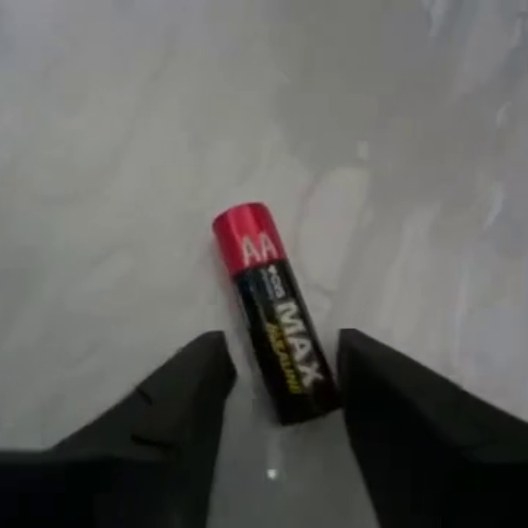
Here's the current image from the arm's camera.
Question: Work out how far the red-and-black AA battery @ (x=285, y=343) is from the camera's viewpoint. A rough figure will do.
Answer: around 10 centimeters

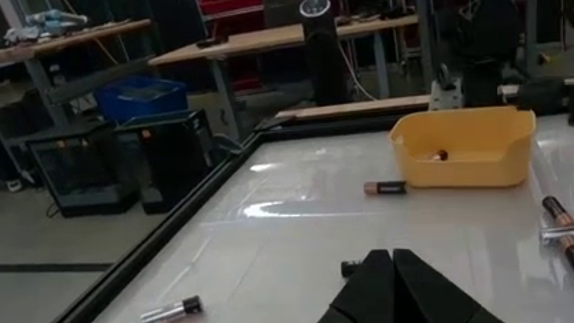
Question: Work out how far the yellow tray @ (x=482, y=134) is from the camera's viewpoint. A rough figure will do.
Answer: around 54 centimeters

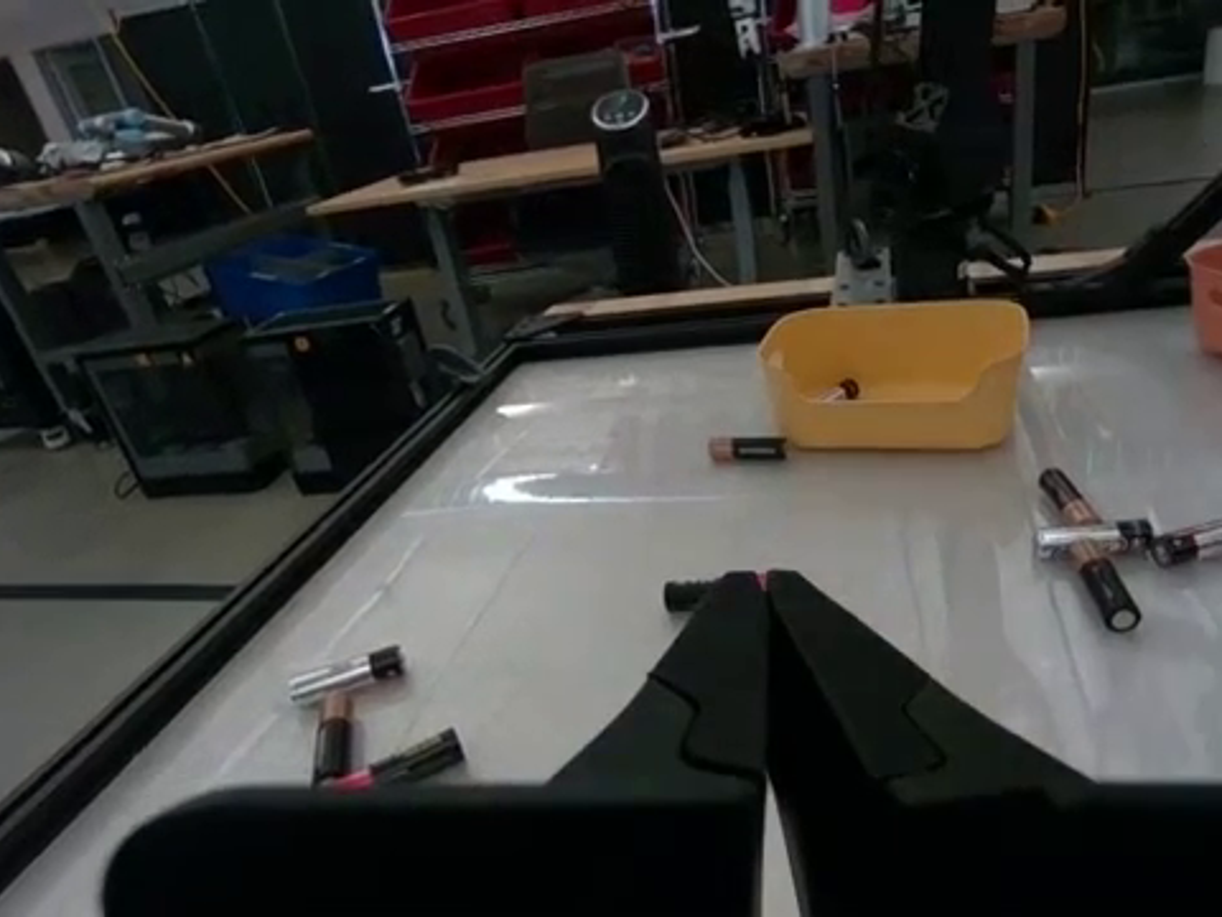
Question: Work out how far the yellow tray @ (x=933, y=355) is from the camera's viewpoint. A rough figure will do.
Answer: around 54 centimeters

